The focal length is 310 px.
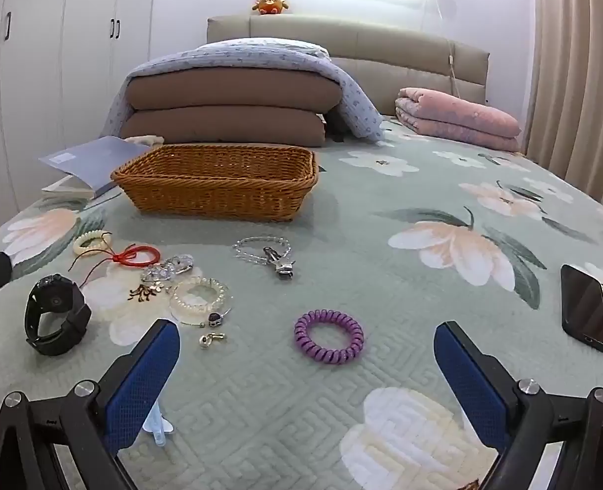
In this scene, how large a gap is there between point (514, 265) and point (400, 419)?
28.3 cm

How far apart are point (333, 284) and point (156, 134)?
725 mm

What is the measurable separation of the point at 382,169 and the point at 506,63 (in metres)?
2.027

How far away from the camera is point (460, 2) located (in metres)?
1.402

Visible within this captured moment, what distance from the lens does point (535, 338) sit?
8.64 inches

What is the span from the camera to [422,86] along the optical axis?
1596mm

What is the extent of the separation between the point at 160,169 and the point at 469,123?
1.330 m

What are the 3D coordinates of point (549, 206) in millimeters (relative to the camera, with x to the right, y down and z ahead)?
(609, -89, 561)

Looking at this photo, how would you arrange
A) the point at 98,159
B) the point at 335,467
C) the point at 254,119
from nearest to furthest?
the point at 335,467
the point at 98,159
the point at 254,119

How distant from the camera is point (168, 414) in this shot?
6.32 inches

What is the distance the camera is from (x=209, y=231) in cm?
36.2

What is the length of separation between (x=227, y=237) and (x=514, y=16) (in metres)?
2.614

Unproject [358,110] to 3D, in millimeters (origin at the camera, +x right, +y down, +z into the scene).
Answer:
(162, -384, 801)

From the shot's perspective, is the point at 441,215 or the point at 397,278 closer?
the point at 397,278

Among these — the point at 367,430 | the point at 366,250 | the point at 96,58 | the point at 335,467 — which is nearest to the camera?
the point at 335,467

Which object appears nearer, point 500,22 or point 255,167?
point 255,167

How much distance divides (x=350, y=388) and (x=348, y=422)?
1.07 inches

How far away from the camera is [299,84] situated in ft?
2.419

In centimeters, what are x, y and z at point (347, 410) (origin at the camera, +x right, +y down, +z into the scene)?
(2.9, 10.8, 17.6)

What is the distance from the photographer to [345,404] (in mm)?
180

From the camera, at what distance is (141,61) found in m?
1.605

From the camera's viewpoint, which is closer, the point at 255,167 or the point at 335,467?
the point at 335,467

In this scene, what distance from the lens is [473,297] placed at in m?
0.274
